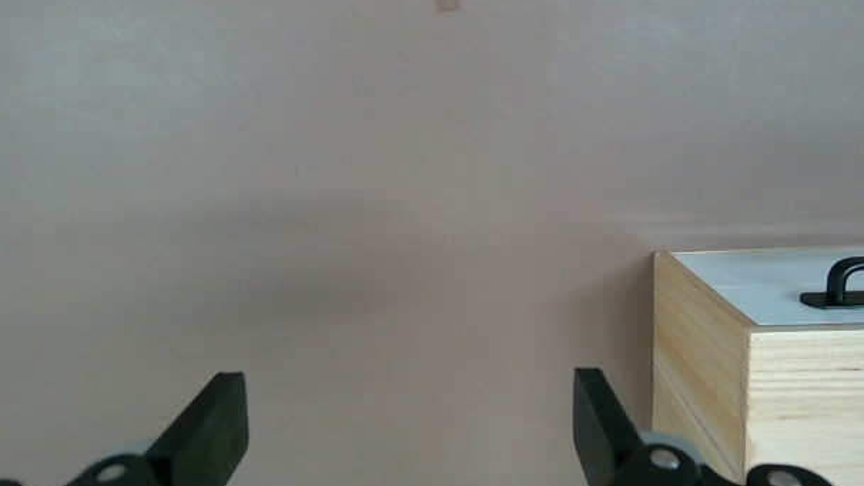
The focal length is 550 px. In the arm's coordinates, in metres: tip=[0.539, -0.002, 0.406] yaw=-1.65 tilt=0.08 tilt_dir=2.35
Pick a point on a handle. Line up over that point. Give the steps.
Handle: pixel (837, 297)
Going straight down, the gripper lands at: (458, 171)
Gap right in the picture ≈ 0.291 m
Gap up in the picture ≈ -0.075 m
Picture right, in the arm's axes = (cos(yaw), sin(yaw)) = (cos(-1.65), sin(-1.65)) = (-0.079, -0.997)
Picture up, in the arm's axes = (-sin(yaw), cos(yaw)) = (0.997, -0.079)
Move = gap right × picture right + gap up × picture up = 0.291 × (-0.079, -0.997) + (-0.075) × (0.997, -0.079) = (-0.098, -0.284) m
New position = tip + move = (0.539, -0.002) + (-0.098, -0.284) = (0.441, -0.286) m
Length of the move = √((-0.098)² + (-0.284)²) = 0.300 m
Lined up before the move (within 0.02 m)? 0.300 ≥ 0.02, so no
